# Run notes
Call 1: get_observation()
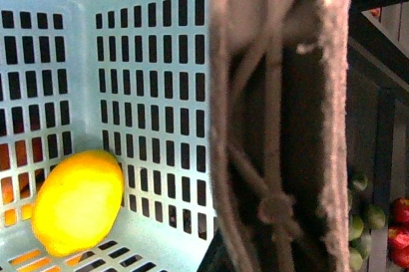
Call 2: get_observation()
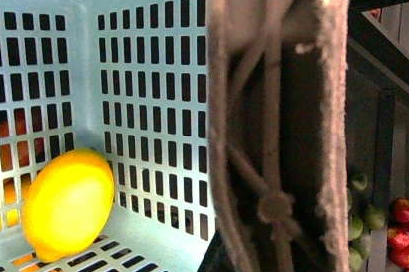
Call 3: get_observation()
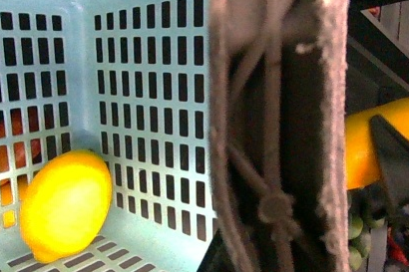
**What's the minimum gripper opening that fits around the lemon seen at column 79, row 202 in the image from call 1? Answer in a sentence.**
The true width of the lemon seen at column 79, row 202 in the image from call 1 is 6.2 cm.

